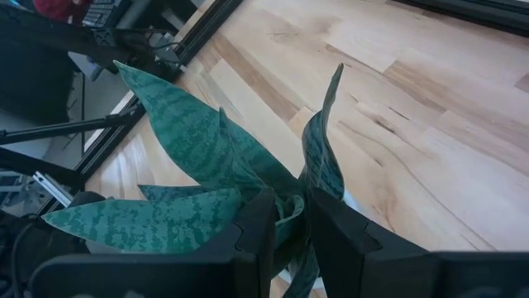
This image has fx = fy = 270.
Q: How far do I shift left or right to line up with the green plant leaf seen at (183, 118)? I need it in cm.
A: 6 left
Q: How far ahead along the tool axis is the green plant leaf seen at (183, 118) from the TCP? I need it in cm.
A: 7
